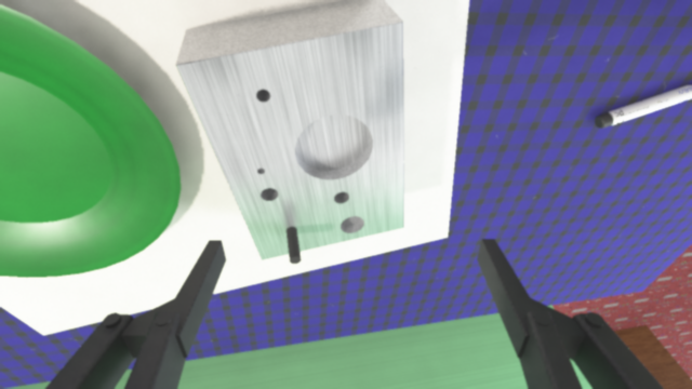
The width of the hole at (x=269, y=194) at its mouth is 11 millimetres.
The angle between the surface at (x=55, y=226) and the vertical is 70 degrees.
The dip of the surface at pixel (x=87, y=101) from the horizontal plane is 20 degrees.
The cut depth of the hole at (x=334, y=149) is 10 millimetres.
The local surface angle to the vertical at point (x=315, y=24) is 0 degrees.
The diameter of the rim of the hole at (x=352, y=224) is 18 millimetres.
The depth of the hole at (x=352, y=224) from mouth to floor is 8 millimetres.
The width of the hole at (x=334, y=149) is 46 millimetres.
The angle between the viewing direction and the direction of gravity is 44 degrees.
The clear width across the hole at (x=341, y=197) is 11 millimetres.
